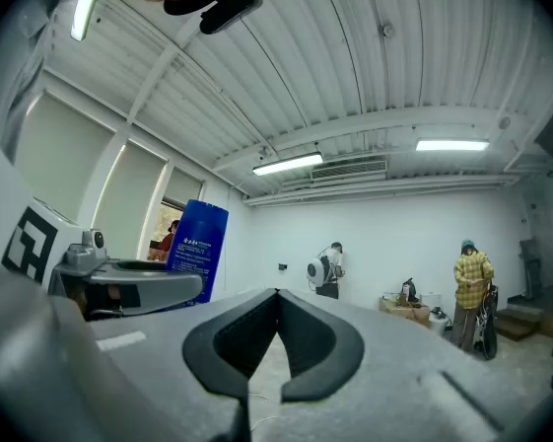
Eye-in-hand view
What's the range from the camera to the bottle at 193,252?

0.14 m.

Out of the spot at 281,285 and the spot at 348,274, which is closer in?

The spot at 348,274 is nearer.

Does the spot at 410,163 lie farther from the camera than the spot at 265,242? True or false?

False.

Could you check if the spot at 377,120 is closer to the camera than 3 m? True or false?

True.

